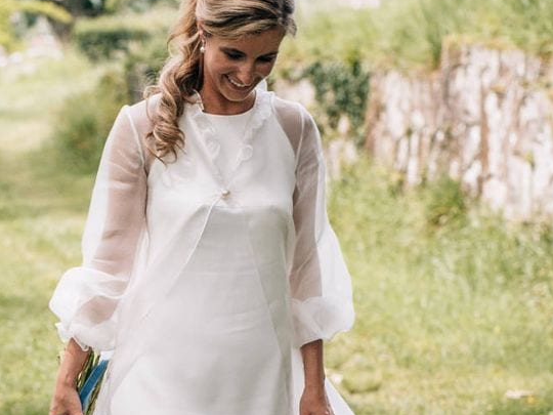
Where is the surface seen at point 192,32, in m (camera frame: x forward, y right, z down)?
(3.29, -0.22, -0.46)

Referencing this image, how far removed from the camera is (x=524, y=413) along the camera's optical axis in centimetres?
638

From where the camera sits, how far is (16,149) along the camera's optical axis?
708 inches

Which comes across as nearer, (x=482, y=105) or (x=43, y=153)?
(x=482, y=105)

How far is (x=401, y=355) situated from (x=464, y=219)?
2.39 meters

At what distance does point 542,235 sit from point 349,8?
487cm

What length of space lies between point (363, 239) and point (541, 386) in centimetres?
342

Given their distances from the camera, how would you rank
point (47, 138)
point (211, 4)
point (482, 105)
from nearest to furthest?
point (211, 4), point (482, 105), point (47, 138)

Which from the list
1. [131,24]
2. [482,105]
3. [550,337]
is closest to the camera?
[550,337]

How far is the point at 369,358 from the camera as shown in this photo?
742 cm

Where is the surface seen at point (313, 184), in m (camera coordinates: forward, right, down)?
(3.51, 0.10, -0.06)

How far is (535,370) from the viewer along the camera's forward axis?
22.9 ft

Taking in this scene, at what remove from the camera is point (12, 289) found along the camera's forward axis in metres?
9.45

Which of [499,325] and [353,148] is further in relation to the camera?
[353,148]

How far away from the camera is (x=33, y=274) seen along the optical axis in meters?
9.99

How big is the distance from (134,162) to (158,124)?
0.13 m

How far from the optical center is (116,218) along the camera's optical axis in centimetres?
331

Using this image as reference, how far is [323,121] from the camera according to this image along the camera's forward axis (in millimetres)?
11628

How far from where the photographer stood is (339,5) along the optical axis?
43.6ft

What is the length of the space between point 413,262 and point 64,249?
10.8 feet

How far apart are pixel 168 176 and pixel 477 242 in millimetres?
5971

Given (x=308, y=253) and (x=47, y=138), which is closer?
(x=308, y=253)

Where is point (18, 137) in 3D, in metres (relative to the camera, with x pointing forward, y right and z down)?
(19.09, -3.94, -1.07)
